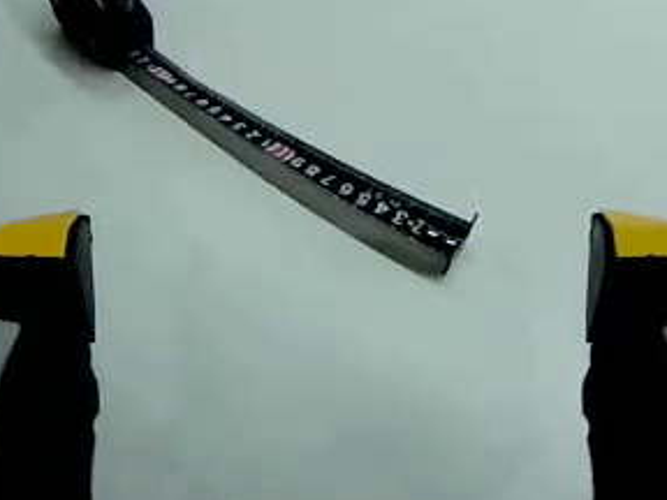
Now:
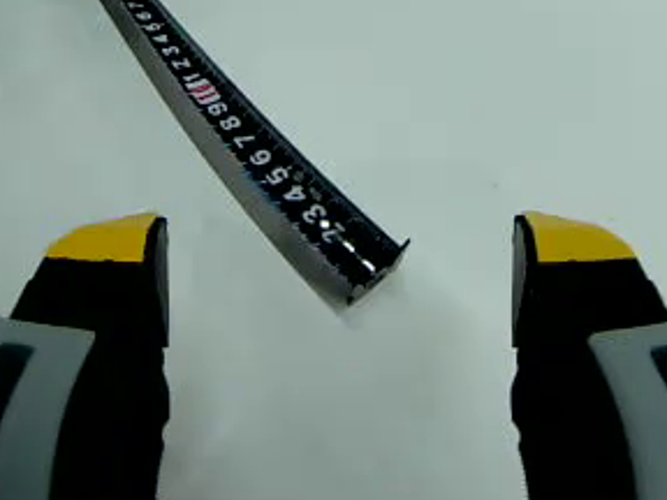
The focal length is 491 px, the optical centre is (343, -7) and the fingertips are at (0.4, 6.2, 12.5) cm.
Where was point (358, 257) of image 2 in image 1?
[442, 239]
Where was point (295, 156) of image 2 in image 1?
[371, 181]
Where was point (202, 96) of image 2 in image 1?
[282, 155]
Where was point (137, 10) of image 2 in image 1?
[194, 98]
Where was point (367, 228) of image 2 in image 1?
[440, 216]
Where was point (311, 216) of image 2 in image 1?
[399, 220]
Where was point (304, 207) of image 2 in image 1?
[391, 215]
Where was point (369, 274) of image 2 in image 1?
[453, 248]
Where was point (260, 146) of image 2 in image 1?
[342, 181]
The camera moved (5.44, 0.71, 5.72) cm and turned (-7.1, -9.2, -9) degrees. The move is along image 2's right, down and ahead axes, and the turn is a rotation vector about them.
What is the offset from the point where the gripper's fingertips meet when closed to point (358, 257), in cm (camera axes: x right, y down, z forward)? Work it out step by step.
In image 1: (442, 239)
Lens distortion: large, but it mostly cancels out here
Without the rotation = (442, 239) rotated by (7.1, 9.2, 9) degrees = (484, 193)
Shift in x = 484 - 358 = 126 px
Pixels from centre = 484 - 343 = 141 px
Depth = (focal length · move right - pixels from centre · move ahead) / shift = (491 · 5.44 - 141 · 5.72) / 126 = (2671.04 - 806.52) / 126 = 1864.52 / 126 = 14.8 cm
Right of the camera ≈ 0.5 cm
Down from the camera ≈ 8.9 cm
From the fingertips = (right, down, depth) - fingertips = (0.5, 8.9, 14.8) - (0.4, 6.2, 12.5) = (0.1, 2.7, 2.3) cm
Between the fingers? no
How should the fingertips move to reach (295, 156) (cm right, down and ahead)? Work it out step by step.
In image 1: (371, 181)
Lens distortion: small
Without the rotation = (371, 181) rotated by (7.1, 9.2, 9) degrees = (424, 125)
Shift in x = 424 - 295 = 129 px
Pixels from centre = 424 - 343 = 81 px
Depth = (focal length · move right - pixels from centre · move ahead) / shift = (491 · 5.44 - 81 · 5.72) / 129 = (2671.04 - 463.32) / 129 = 2207.72 / 129 = 17.1 cm
Right of the camera ≈ -1.8 cm
Down from the camera ≈ 5.9 cm
From the fingertips = (right, down, depth) - fingertips = (-1.8, 5.9, 17.1) - (0.4, 6.2, 12.5) = (-2.2, -0.3, 4.6) cm
Between the fingers? no
